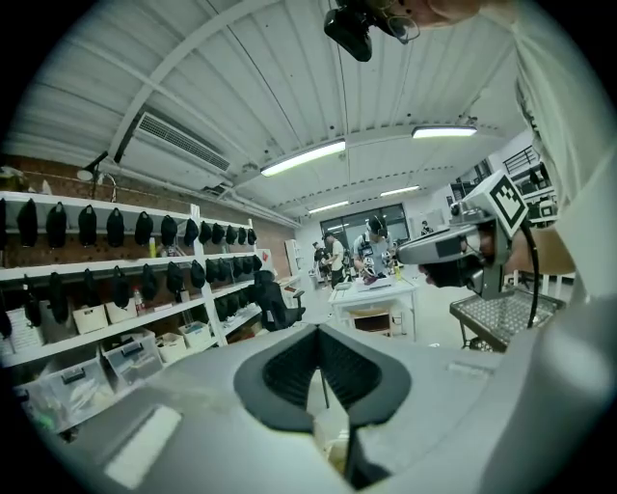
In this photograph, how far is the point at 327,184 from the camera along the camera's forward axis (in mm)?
3337

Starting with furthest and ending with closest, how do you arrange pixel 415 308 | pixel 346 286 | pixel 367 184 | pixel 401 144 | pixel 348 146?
1. pixel 367 184
2. pixel 401 144
3. pixel 348 146
4. pixel 346 286
5. pixel 415 308

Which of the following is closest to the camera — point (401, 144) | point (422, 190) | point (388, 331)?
point (388, 331)

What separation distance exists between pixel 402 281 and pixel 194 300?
1.959 m

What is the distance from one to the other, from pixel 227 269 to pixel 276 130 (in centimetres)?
181.2

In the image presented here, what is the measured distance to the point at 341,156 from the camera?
7.674ft

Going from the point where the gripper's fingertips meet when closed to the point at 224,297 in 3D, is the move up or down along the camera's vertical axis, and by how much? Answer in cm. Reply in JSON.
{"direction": "down", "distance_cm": 49.7}

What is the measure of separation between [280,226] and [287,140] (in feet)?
9.983

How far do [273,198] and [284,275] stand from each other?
2.166 m

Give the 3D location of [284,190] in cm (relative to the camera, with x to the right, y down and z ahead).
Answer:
(-61.8, -136.4, 322.5)

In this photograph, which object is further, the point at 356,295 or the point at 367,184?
the point at 367,184

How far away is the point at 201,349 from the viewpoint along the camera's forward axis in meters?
0.990

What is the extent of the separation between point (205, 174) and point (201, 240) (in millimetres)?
963

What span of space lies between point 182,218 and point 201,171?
0.787 meters

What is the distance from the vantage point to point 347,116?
144.0 cm

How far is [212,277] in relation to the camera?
1310mm

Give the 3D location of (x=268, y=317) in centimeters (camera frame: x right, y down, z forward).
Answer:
(-54.5, 87.9, 170.8)

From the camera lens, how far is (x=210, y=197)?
2060mm

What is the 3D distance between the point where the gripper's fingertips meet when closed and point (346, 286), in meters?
1.503

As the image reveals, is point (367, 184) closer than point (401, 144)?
No

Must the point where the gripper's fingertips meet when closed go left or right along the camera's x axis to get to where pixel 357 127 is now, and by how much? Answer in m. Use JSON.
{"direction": "right", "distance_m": 0.638}

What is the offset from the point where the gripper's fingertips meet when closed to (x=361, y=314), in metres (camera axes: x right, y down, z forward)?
(0.405, 0.490, 1.008)

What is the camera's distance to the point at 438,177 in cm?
305.9

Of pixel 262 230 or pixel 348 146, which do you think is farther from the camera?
pixel 262 230

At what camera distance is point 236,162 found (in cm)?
192.7

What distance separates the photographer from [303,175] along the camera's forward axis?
108.32 inches

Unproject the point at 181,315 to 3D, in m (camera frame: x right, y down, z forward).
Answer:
(-1.565, 0.812, 1.316)
